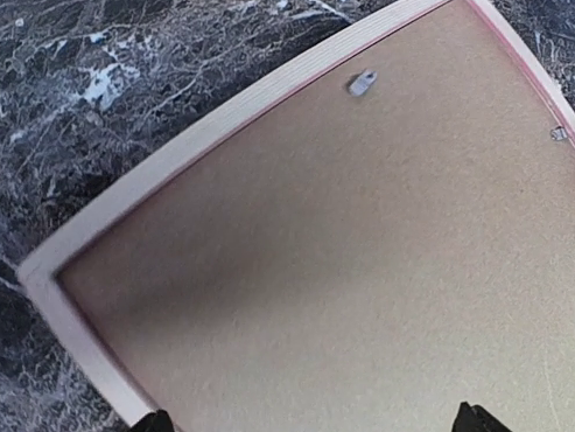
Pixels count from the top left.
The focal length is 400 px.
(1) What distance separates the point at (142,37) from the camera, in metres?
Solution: I'd estimate 0.206 m.
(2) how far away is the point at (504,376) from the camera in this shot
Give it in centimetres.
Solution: About 20.3 cm from the camera.
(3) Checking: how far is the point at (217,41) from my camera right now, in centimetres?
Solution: Somewhere near 21.3 cm.
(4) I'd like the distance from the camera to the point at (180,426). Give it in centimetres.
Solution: Estimated at 17.6 cm.
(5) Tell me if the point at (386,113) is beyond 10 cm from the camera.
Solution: Yes.
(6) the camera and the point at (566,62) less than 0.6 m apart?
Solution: Yes.
